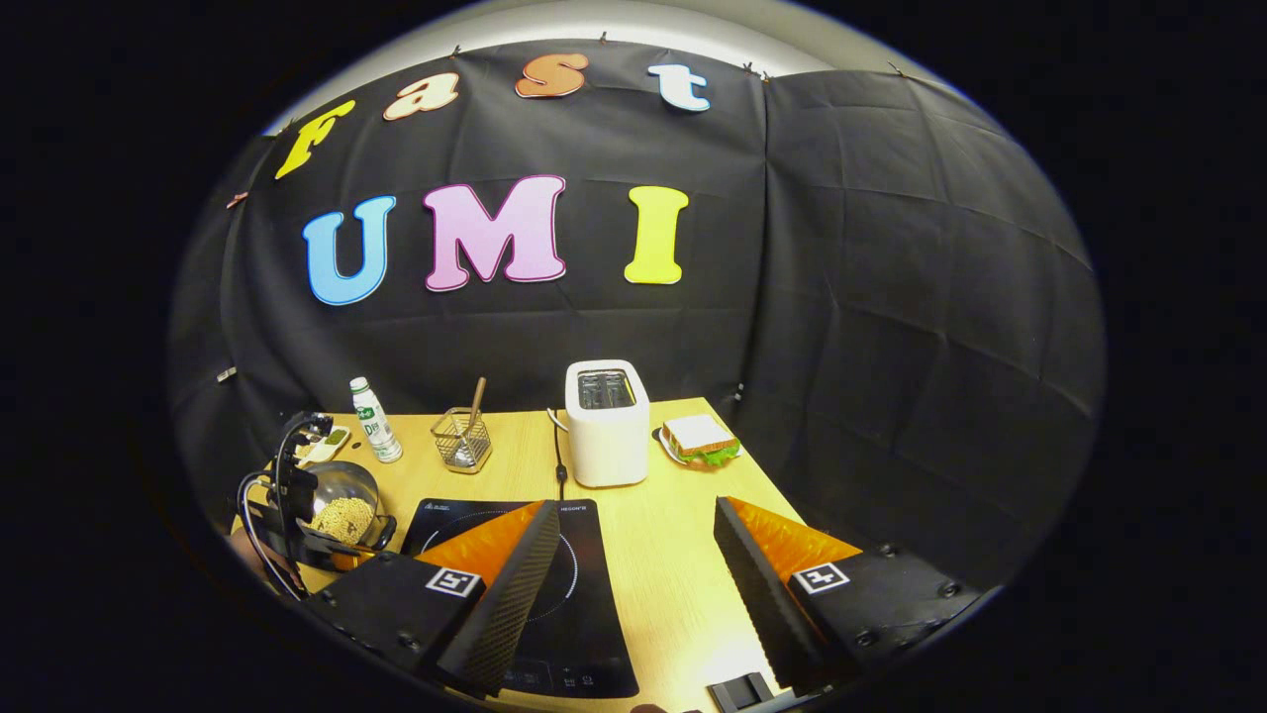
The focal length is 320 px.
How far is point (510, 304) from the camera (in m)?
0.779
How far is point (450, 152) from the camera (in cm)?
55.1
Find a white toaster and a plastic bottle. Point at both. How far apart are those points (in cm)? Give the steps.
White toaster: pixel (605, 394), depth ≈ 51.0 cm
Plastic bottle: pixel (380, 437), depth ≈ 47.3 cm
Gap in the image plane ≈ 48.2 cm
Depth gap = 51.0 − 47.3 = 3.7 cm
Straight-line distance = √(gap in the image plane² + depth gap²) = √(48.2² + 3.7²) = 48.3 cm
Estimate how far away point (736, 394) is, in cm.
108.5
